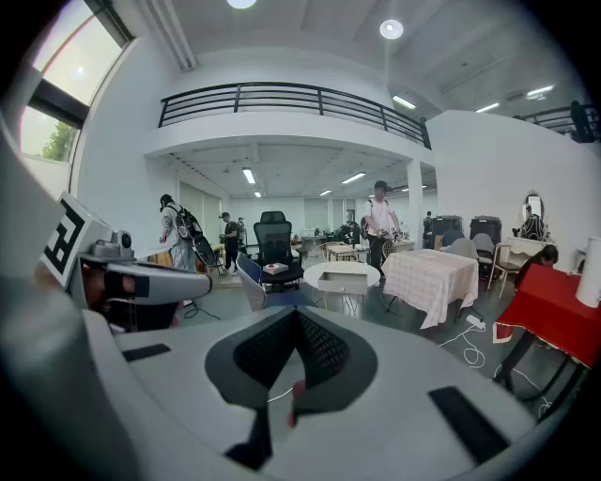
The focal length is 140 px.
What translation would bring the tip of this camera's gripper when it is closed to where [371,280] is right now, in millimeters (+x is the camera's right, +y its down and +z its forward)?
(413, 179, 627)

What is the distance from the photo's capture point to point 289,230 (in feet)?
6.417

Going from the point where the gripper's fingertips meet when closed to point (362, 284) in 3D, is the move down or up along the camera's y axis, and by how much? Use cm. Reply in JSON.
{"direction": "down", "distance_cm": 15.0}

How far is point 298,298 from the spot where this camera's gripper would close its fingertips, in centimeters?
103.5

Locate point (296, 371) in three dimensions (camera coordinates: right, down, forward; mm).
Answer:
(-22, 969, 818)

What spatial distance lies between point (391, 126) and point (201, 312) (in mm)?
4916

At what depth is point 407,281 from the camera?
1029 mm

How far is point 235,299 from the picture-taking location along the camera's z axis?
189.9 cm

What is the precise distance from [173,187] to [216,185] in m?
2.659

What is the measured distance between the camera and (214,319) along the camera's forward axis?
1.346 metres

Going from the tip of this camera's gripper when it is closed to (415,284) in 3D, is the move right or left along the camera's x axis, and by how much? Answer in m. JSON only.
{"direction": "right", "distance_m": 0.946}

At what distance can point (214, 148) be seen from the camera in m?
2.409

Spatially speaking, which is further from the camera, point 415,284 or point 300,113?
point 300,113

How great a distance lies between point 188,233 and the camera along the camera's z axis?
1.637 m

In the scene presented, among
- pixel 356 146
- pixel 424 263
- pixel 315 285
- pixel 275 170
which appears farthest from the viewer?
pixel 275 170

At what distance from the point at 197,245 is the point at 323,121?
107.06 inches

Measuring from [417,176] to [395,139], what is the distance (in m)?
0.956

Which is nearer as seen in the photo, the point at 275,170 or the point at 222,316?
the point at 222,316

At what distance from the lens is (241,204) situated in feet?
17.934

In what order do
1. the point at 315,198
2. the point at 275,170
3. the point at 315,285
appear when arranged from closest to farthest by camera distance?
the point at 315,285 < the point at 275,170 < the point at 315,198

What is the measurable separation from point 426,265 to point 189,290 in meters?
1.316

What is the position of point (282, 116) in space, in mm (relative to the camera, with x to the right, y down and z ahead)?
(-265, -1918, 1799)

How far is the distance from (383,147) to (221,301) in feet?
12.613

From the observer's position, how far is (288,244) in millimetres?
1927

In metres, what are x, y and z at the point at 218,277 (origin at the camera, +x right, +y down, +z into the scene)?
(-1.975, 0.939, 3.140)

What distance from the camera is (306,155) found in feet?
10.374

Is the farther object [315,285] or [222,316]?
[222,316]
